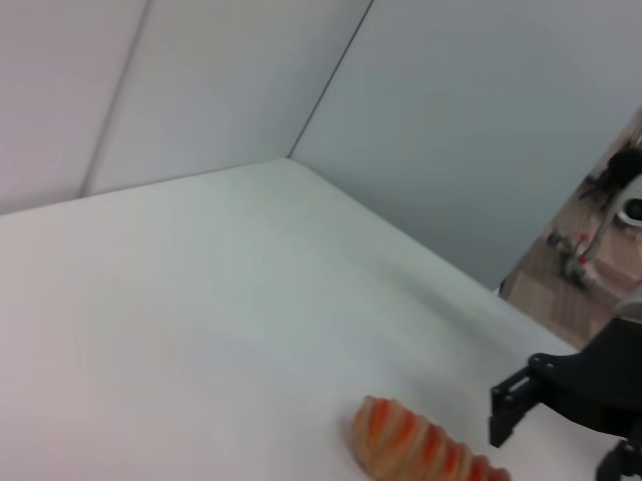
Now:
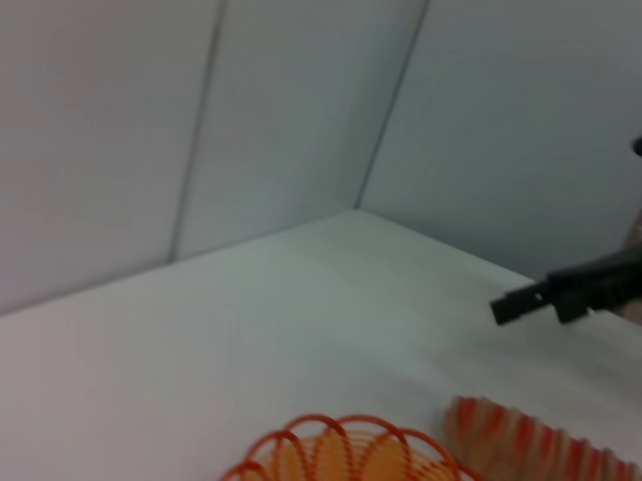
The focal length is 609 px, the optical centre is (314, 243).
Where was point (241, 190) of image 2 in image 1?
[173, 127]
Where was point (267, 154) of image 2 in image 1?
[208, 91]
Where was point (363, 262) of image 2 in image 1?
[290, 221]
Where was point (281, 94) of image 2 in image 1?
[235, 28]
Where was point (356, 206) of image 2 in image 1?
[289, 156]
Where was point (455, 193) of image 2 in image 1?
[391, 161]
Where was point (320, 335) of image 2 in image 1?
[238, 304]
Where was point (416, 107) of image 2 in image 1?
[370, 64]
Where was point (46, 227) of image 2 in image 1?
out of view
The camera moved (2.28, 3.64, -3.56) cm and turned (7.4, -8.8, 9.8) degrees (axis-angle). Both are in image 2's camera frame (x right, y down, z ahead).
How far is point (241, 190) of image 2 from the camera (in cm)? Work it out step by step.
In image 1: (173, 127)
Lens distortion: small
With the camera's turn undone = (173, 127) rotated by (-7.4, 8.8, -9.8) degrees = (260, 225)
Shift in y = 225 - 190 = 35 px
Pixels from centre = 225 - 243 = -18 px
Depth = (focal length · move down - pixels from centre · move ahead) / shift = (609 · 3.64 - (-18) · (-3.56)) / 35 = (2216.76 - 64.08) / 35 = 2152.68 / 35 = 61.5 cm
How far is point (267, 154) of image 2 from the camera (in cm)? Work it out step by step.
In image 1: (208, 91)
Lens distortion: small
With the camera's turn undone = (208, 91) rotated by (-7.4, 8.8, -9.8) degrees = (287, 186)
Shift in y = 186 - 154 = 32 px
Pixels from centre = 186 - 243 = -57 px
Depth = (focal length · move down - pixels from centre · move ahead) / shift = (609 · 3.64 - (-57) · (-3.56)) / 32 = (2216.76 - 202.92) / 32 = 2013.84 / 32 = 62.9 cm
